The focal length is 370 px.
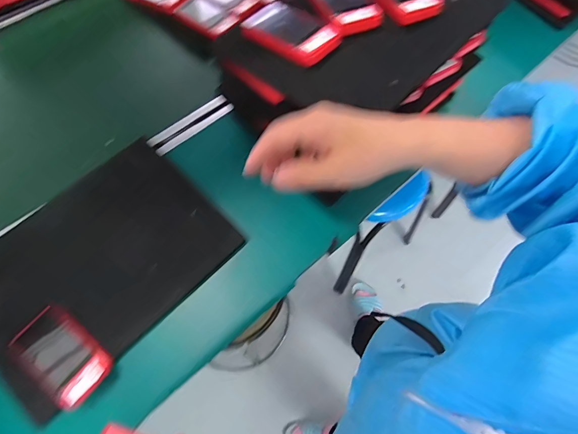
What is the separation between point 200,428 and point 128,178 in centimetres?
96.8

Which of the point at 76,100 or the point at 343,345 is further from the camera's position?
the point at 343,345

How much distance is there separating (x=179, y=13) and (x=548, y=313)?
73.9 cm

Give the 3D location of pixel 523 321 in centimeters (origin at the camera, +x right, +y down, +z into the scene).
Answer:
(15.2, 6.7, 24.1)

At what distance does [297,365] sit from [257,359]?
0.654ft

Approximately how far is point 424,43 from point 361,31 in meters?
0.093

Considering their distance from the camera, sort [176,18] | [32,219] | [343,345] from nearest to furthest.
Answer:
[32,219], [176,18], [343,345]

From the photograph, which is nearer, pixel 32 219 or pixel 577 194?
pixel 577 194

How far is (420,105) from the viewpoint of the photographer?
2.136ft

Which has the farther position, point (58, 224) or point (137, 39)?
point (137, 39)

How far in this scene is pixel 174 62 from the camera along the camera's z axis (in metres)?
0.704

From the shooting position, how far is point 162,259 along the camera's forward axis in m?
0.608

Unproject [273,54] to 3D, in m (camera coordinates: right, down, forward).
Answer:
(-0.021, -0.209, 0.469)

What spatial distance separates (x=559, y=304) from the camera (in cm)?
22.5

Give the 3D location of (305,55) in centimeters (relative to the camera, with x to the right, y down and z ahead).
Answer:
(2.0, -19.2, 43.4)

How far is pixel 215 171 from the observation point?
0.616 m

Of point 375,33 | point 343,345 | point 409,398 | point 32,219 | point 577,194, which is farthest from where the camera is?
point 343,345

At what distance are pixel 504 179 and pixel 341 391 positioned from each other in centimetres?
108.2

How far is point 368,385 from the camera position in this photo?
493mm

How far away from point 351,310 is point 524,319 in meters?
0.999

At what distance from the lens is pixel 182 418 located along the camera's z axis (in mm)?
1197

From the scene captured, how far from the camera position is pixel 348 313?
1209 millimetres

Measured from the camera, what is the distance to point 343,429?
1.545ft
